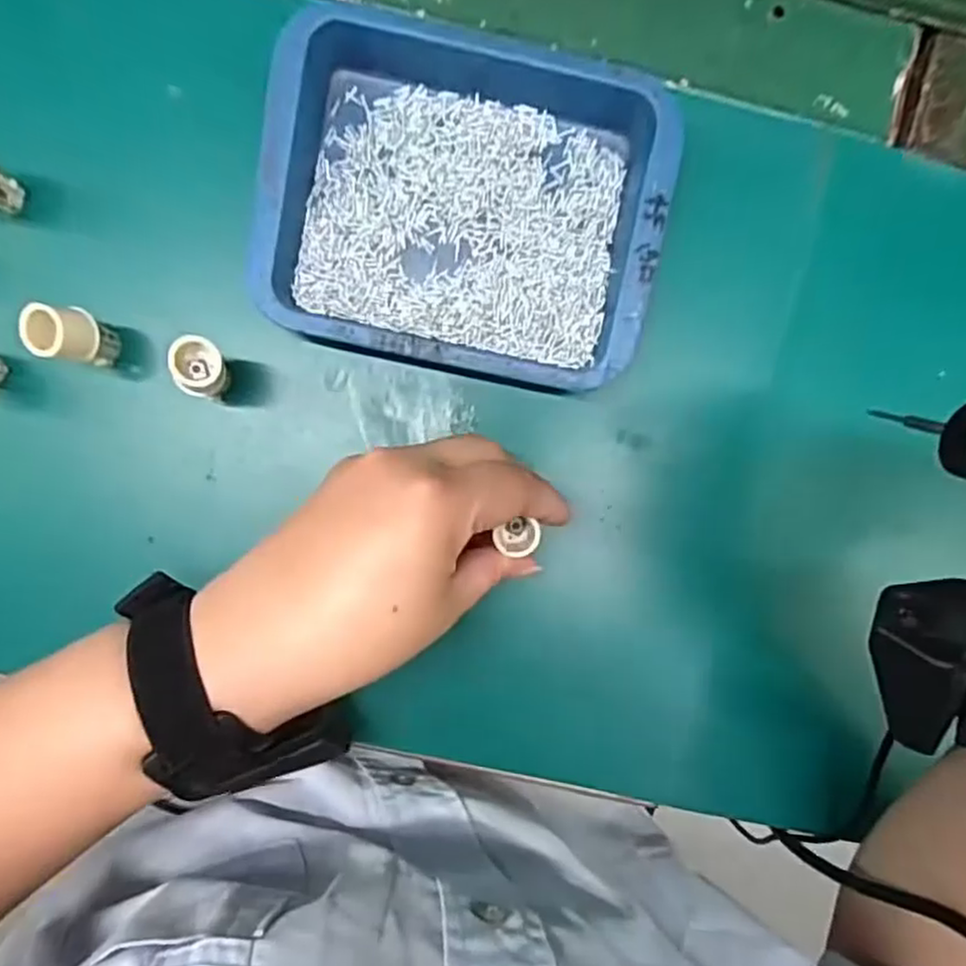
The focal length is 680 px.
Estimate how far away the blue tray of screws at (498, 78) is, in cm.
27.4
